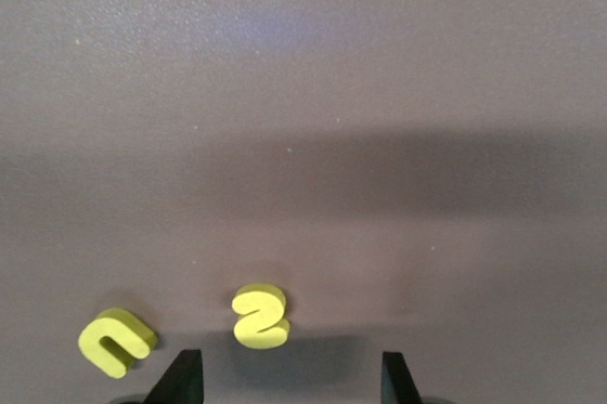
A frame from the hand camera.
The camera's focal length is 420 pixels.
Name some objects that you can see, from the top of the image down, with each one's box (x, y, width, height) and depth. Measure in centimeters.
- yellow foam number: [232, 284, 58, 66]; 15.8 cm
- yellow foam number: [78, 308, 79, 70]; 16.8 cm

